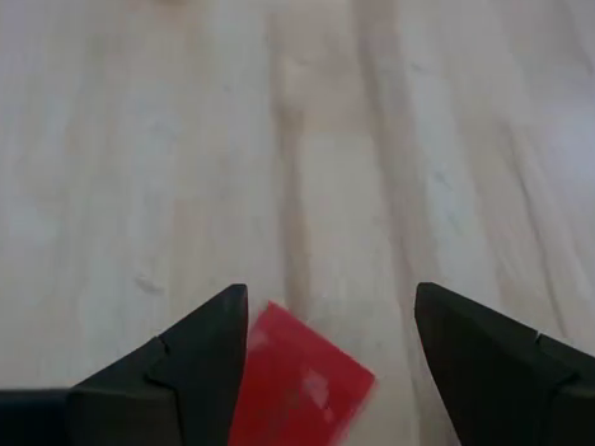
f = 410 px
> Calculate the distance from the block seen at (298, 381) to point (354, 378).
Estimated: 1.9 centimetres.
> Is the block seen at (298, 381) more in the foreground than point (579, 333)?
yes
> Which is closer: point (514, 85), point (76, 137)?
Point (76, 137).
> Work out how much farther point (287, 76) lies from the camera than point (265, 426) does.
About 8.1 centimetres.
> Which is farther from the spot the photo was taken from, point (354, 378) or point (182, 310)?
That would be point (182, 310).
> Any idea how far point (265, 426) is from point (287, 76)?
Roughly 15.9 centimetres.
